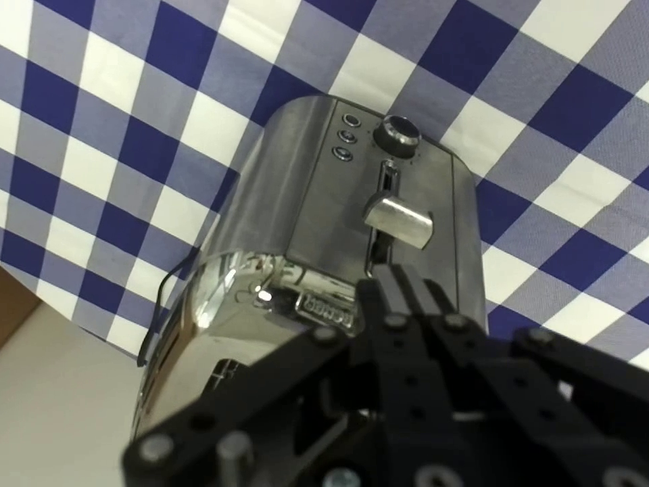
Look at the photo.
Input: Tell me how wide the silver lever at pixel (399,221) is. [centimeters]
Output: 1.6cm
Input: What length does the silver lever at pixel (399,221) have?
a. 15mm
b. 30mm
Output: b.
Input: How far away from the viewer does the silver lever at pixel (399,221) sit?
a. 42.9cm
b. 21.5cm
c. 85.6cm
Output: b.
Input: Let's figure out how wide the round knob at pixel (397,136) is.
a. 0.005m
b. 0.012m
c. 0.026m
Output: c.
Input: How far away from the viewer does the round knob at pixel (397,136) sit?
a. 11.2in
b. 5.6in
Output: a.
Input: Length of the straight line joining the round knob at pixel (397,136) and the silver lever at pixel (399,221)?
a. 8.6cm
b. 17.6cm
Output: a.
